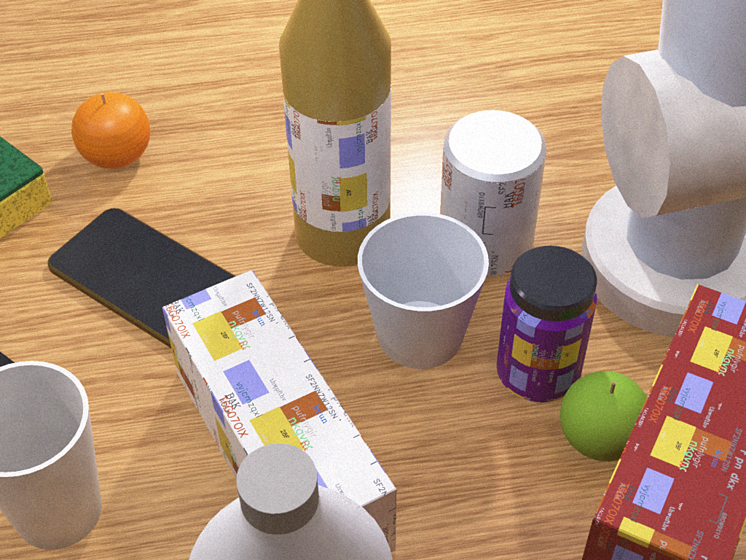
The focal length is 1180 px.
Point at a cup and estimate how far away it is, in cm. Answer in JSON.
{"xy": [33, 437], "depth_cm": 76.6}
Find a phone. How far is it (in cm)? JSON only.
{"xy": [133, 269], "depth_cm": 90.7}
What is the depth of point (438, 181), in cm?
97.7
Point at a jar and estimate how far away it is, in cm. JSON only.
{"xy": [546, 322], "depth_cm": 76.5}
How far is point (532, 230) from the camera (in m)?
0.894
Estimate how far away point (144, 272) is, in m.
0.905
